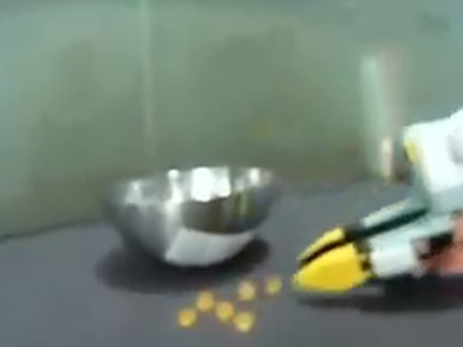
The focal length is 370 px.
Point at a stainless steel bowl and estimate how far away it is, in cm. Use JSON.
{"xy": [195, 216], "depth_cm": 32.5}
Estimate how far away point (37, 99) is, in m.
0.563
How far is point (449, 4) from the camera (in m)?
1.145
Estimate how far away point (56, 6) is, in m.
0.527
